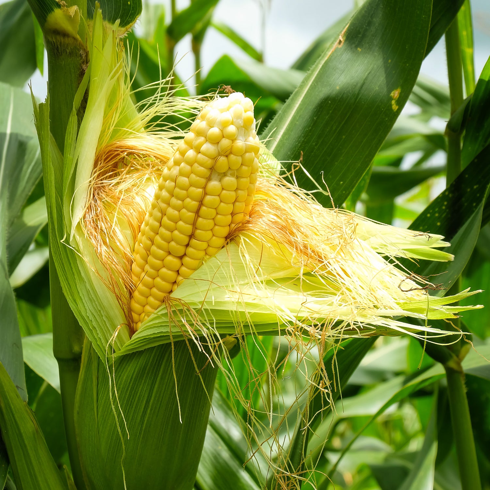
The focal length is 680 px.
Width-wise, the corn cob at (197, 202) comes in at 5.1 centimetres.
